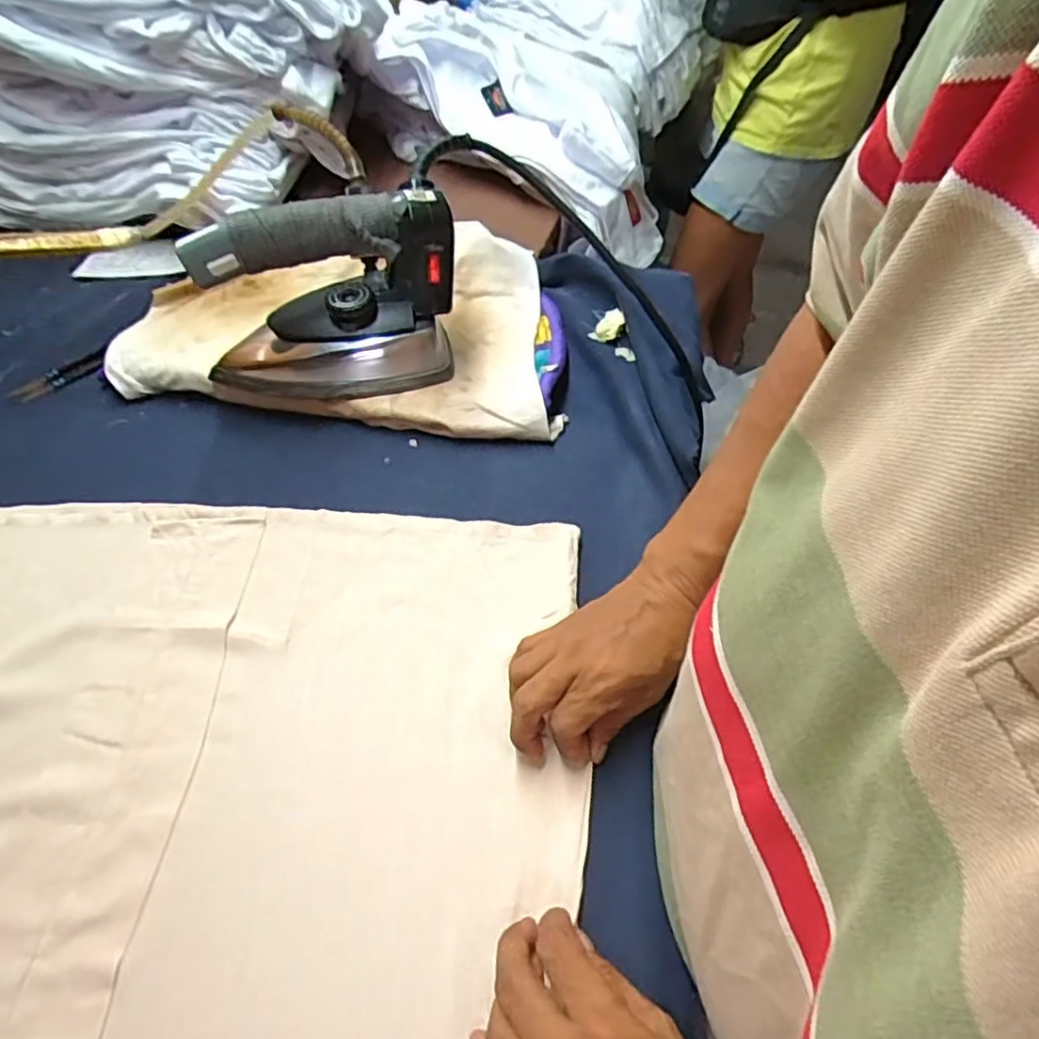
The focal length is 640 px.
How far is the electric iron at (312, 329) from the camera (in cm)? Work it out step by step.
Edges: (177, 255), (454, 255)
Real size across the line of sight ≈ 22.1 cm
Size in pixels = 454 − 177 = 277 px
Distance from the camera = focal length × real size ÷ size in pixels = 640 × 22.1 ÷ 277 = 51.1 cm
